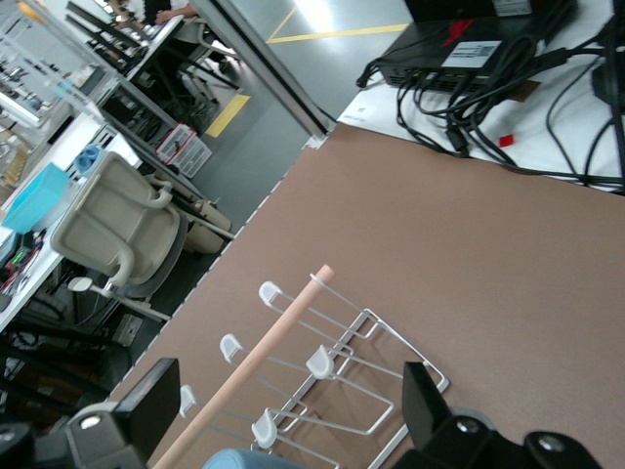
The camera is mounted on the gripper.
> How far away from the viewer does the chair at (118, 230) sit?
1.47 m
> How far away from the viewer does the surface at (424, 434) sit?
0.12 m
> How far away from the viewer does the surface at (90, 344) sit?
2.37 m
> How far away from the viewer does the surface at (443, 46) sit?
0.60 m
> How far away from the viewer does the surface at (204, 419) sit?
0.32 m
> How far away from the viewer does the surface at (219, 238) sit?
2.17 m
